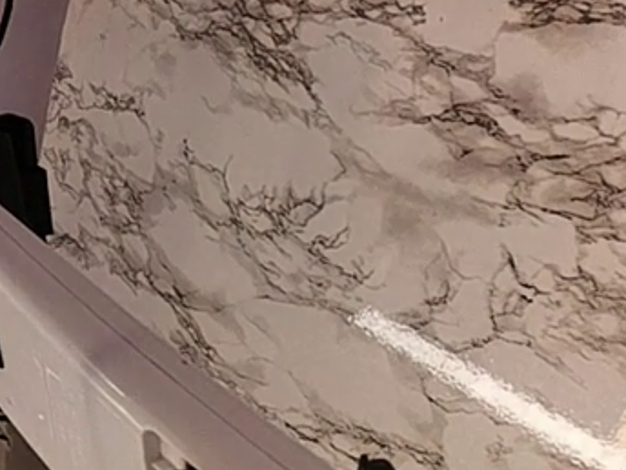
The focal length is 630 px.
> What distance separates the point at 481,44 from the camera? (Unit: inches) No need to be exact.
about 13 in
> Let me know the depth of the point at 437,421. (Unit: inches) No need to be exact.
about 14 in
> Is distance camera to the point at 144,449 smaller than 9 in? (yes/no)
yes
